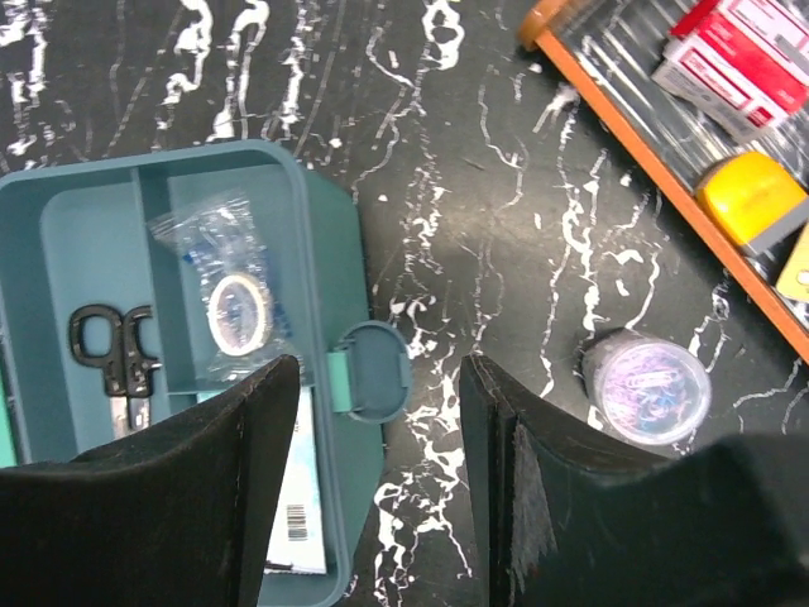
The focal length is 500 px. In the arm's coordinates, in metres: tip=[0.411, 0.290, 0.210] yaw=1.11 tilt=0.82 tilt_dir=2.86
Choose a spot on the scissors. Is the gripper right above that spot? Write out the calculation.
Scissors: at (124, 366)
Where the gripper would land: (436, 311)
Offset right in the picture ≈ -0.151 m
Offset up in the picture ≈ -0.021 m
Picture right, in the arm's axes = (cos(yaw), sin(yaw)) = (cos(1.11), sin(1.11)) = (0.445, 0.896)
Picture up, in the arm's axes = (-sin(yaw), cos(yaw)) = (-0.896, 0.445)
Move = offset right × picture right + offset up × picture up = -0.151 × (0.445, 0.896) + (-0.021) × (-0.896, 0.445) = (-0.048, -0.145) m
New position = tip + move = (0.411, 0.290) + (-0.048, -0.145) = (0.363, 0.145) m
Length of the move = √((-0.048)² + (-0.145)²) = 0.153 m
Lined up (within 0.02 m)? 0.153 ≥ 0.02, so no
